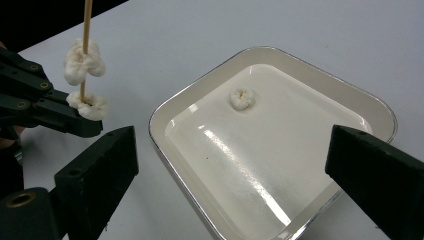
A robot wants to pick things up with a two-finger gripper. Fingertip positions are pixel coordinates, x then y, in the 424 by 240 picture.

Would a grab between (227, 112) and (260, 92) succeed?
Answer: Yes

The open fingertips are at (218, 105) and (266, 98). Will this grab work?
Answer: Yes

